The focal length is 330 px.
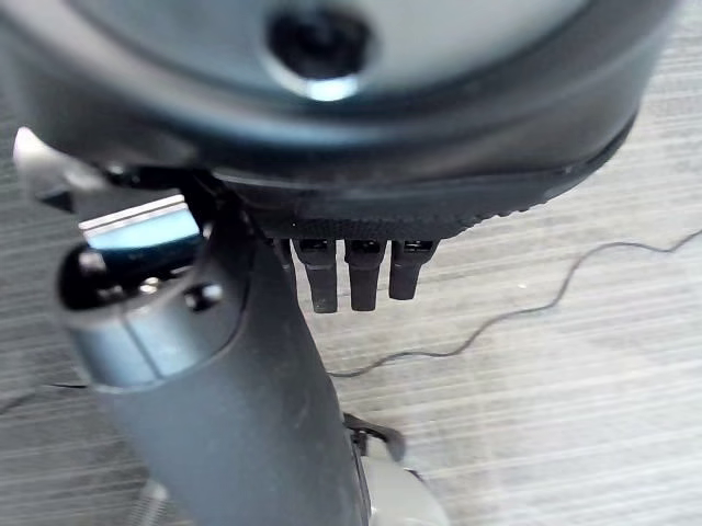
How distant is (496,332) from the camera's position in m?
0.627

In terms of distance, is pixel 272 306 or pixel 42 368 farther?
pixel 42 368

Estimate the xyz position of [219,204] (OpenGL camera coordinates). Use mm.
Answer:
(-24, 13, -61)

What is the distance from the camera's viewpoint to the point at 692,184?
642 mm

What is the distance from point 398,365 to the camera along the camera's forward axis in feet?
2.080

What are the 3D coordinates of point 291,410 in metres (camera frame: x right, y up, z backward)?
(-0.012, -0.028, -0.070)

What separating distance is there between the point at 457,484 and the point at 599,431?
266 mm

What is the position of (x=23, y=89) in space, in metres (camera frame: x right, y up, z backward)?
(-0.044, 0.025, -0.043)

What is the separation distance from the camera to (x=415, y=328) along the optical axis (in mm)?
644

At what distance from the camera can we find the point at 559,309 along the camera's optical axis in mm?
625

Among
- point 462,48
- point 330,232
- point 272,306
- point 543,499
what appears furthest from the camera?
point 543,499

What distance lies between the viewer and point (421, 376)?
2.057 ft

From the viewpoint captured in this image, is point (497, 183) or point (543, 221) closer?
point (497, 183)

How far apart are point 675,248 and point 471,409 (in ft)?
1.623

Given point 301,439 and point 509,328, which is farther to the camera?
point 509,328

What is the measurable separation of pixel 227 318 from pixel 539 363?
0.685 m

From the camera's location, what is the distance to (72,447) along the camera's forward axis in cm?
67.0

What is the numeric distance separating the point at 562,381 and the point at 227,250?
0.708 metres

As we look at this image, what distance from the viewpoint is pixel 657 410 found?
1.906ft

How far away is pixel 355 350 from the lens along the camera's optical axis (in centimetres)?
64.8

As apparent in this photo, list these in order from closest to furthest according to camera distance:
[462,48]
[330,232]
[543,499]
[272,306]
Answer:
[462,48]
[272,306]
[330,232]
[543,499]

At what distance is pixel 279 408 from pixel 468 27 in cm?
7.0

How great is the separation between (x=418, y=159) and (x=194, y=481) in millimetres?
70
